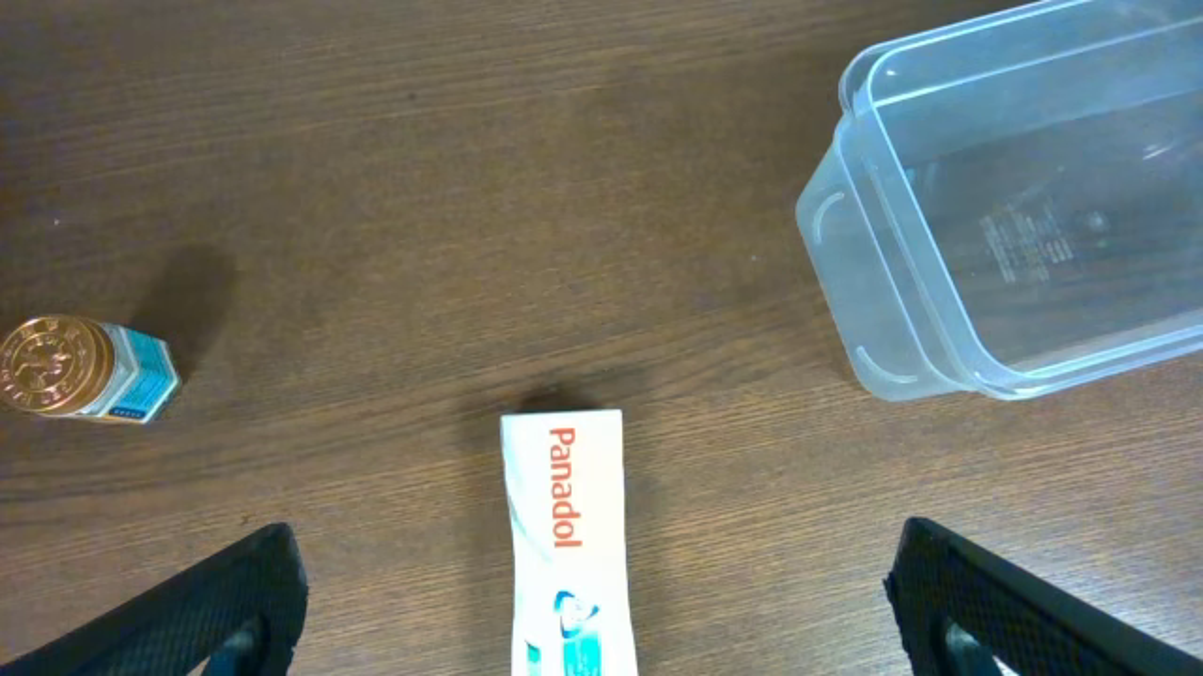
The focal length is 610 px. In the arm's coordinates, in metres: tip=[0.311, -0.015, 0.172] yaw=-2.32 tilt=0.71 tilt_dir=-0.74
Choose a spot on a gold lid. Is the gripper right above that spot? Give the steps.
Gold lid: pixel (57, 353)
Spot straight below the gripper: (601, 522)
Gap right in the picture ≈ -0.209 m
Gap up in the picture ≈ 0.059 m
Picture right, in the arm's axes = (cos(yaw), sin(yaw)) = (cos(-2.32), sin(-2.32)) = (-0.681, -0.732)
Picture up, in the arm's axes = (-sin(yaw), cos(yaw)) = (0.732, -0.681)
Move = gap right × picture right + gap up × picture up = -0.209 × (-0.681, -0.732) + 0.059 × (0.732, -0.681) = (0.186, 0.113) m
New position = tip + move = (0.311, -0.015) + (0.186, 0.113) = (0.497, 0.098) m
Length of the move = √(0.186² + 0.113²) = 0.218 m
Lined up (within 0.02 m)? 0.218 ≥ 0.02, so no
